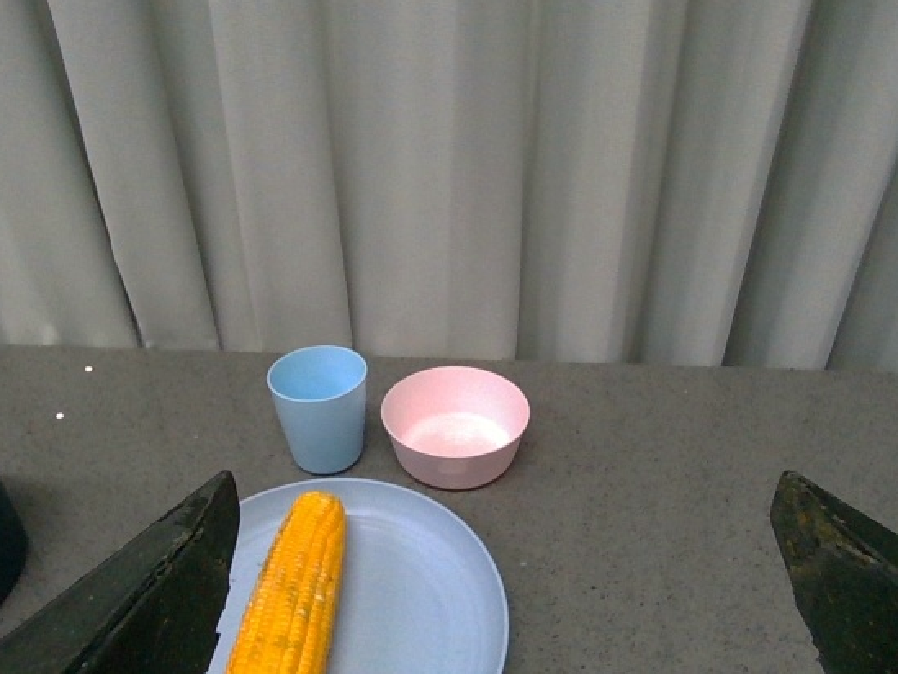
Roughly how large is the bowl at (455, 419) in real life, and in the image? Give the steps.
Physical size: about 11.4 cm
Edge pixels: (385, 427), (525, 427)
Apparent size = 525 - 385 = 140 px
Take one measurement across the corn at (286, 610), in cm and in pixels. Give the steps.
Physical size: about 4.9 cm
Edge pixels: (249, 604), (334, 619)
Apparent size = sqrt((334 - 249)^2 + (619 - 604)^2) = 86 px
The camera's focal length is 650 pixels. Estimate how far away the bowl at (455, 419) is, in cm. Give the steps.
Distance from the camera = focal length * physical size / apparent size = 650 * 11.4 / 140 = 52.9 cm
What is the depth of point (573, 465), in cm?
53.7
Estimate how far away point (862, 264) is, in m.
0.634
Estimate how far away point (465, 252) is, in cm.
61.6
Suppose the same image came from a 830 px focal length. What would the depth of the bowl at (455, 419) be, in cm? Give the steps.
Distance from the camera = focal length * physical size / apparent size = 830 * 11.4 / 140 = 67.6 cm
